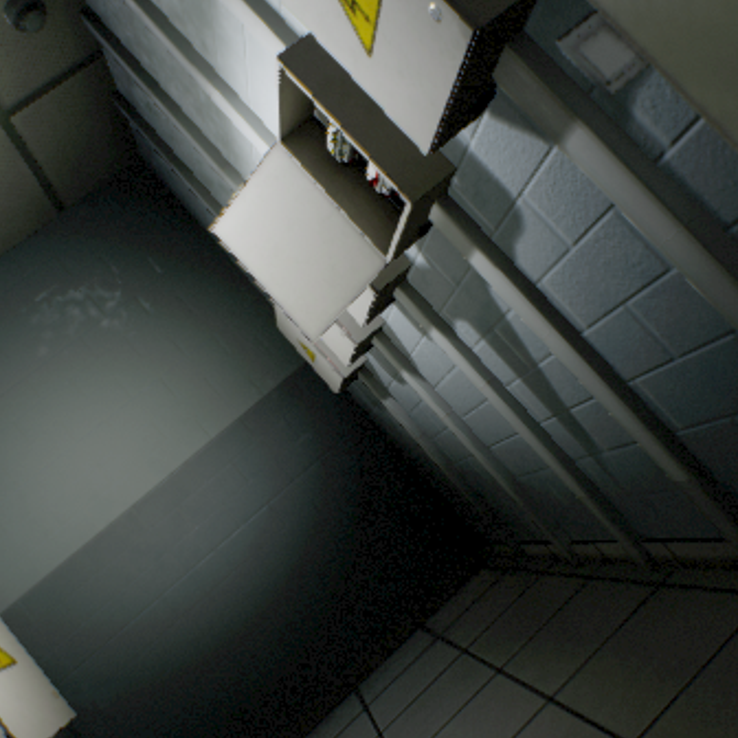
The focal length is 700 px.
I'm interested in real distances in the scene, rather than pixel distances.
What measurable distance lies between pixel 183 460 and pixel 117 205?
1.67 m

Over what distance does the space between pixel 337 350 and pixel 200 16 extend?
1.40m

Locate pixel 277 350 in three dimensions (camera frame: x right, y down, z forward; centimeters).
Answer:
(-57, -10, 430)

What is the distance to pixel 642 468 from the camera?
202cm

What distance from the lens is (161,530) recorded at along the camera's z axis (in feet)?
13.0

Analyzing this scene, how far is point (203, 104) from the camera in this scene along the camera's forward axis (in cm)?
290

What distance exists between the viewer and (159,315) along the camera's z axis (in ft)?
14.0

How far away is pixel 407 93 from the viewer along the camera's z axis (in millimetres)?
1399

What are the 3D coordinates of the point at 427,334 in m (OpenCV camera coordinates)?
(0.21, -0.12, 2.64)

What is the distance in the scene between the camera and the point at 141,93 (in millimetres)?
3500

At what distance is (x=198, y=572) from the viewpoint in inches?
154

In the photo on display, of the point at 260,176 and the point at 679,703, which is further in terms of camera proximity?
the point at 260,176

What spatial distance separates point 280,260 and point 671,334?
3.84 feet

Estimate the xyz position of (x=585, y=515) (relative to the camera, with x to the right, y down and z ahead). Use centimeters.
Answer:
(79, 54, 259)

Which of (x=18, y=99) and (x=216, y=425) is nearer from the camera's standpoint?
(x=18, y=99)

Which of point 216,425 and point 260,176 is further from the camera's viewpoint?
point 216,425

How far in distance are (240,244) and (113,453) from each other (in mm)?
2264

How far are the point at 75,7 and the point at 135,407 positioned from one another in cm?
206

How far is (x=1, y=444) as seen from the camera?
395 centimetres

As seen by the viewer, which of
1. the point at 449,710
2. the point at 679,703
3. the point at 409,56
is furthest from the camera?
the point at 449,710

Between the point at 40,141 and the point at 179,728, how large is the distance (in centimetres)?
323

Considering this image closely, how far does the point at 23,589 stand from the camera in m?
3.78

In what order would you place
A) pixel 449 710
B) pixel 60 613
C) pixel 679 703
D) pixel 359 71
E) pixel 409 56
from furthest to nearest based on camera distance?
pixel 60 613
pixel 449 710
pixel 679 703
pixel 359 71
pixel 409 56
